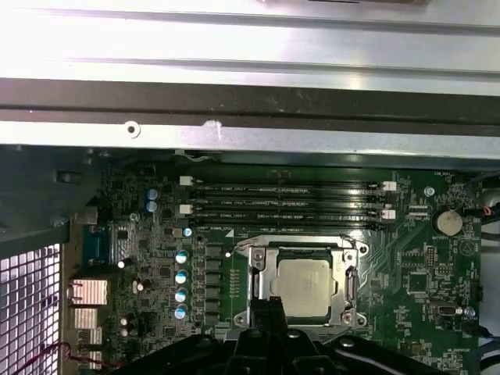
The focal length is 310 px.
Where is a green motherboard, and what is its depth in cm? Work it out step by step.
Position in the image: (174, 220)
Edge pixels: (106, 259), (479, 273)
Apparent span = √((479 − 106)² + (273 − 259)²) = 373 px
Physical span ≈ 29.2 cm
Depth = focal length × physical span / apparent span = 310 × 29.2 / 373 = 24.3 cm
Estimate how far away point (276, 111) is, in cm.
8.7
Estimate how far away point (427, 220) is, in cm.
24.2
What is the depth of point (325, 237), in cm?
23.7
